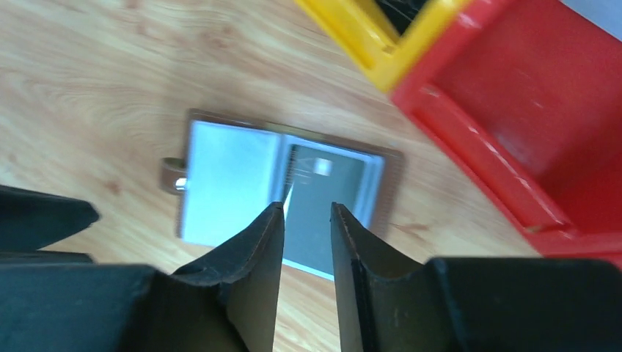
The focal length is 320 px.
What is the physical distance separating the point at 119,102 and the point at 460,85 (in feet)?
0.879

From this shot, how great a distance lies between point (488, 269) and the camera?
33 mm

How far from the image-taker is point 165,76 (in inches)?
9.94

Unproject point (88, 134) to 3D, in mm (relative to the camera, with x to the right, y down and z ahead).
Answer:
(-201, -36, 286)

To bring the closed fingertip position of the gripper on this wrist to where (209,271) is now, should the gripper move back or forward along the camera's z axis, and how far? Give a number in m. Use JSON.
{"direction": "back", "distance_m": 0.079}

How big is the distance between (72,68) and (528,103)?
356mm

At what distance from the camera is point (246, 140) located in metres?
0.221

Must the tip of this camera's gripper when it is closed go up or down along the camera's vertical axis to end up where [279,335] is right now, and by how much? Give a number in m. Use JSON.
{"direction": "down", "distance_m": 0.117}

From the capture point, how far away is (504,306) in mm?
31

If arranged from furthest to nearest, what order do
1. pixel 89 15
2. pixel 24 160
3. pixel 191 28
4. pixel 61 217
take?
pixel 24 160 → pixel 89 15 → pixel 191 28 → pixel 61 217

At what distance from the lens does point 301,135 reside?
0.745 ft

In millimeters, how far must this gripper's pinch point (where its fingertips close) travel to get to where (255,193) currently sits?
85

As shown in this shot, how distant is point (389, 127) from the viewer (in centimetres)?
20.9

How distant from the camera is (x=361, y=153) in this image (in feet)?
0.681

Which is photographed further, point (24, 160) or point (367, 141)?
point (24, 160)

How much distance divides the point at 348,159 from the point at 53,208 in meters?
0.162

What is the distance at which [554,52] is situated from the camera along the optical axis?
175 millimetres

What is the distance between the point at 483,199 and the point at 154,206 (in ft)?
0.852

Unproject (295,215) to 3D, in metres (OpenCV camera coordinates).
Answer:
(-0.009, 0.030, 0.225)

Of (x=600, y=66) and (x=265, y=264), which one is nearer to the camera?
(x=265, y=264)

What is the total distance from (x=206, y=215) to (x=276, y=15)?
5.89 inches

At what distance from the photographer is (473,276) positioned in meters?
0.033

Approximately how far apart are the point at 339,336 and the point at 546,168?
0.610ft

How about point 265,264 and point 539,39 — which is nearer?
point 265,264

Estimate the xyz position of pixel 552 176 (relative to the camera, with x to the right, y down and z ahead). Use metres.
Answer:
(0.145, 0.001, 0.184)

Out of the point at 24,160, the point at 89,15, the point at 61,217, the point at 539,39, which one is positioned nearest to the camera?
the point at 61,217

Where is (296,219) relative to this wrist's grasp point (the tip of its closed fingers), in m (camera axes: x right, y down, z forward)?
(-0.002, 0.014, 0.076)
